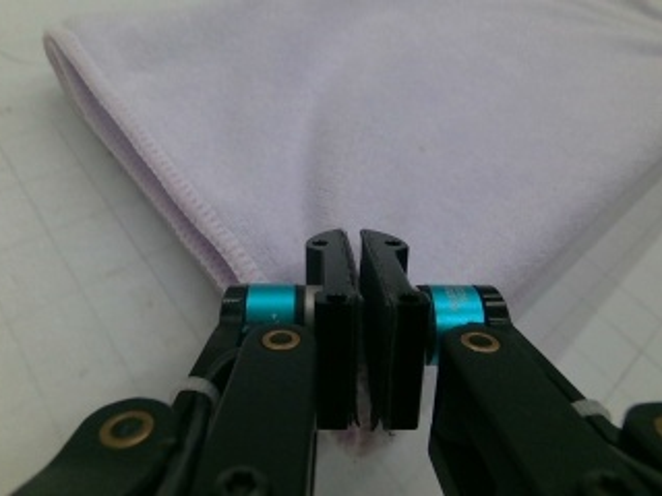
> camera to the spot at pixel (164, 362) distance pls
about 5 inches
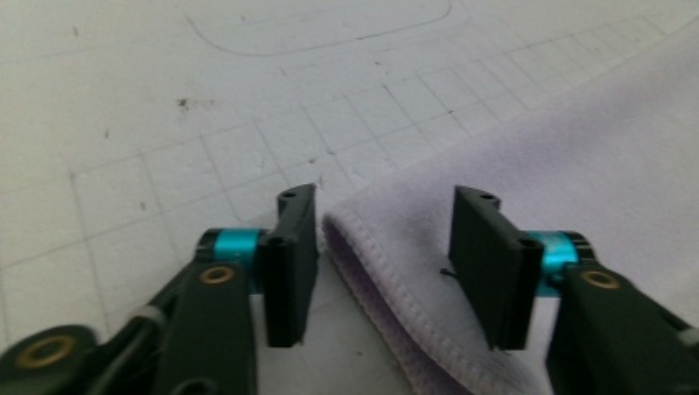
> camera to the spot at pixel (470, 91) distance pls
about 7 inches
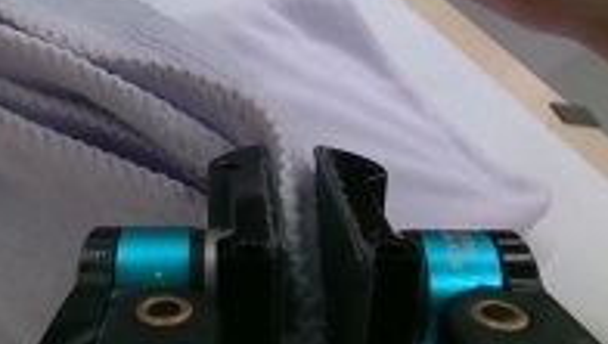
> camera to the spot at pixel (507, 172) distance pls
about 15 inches
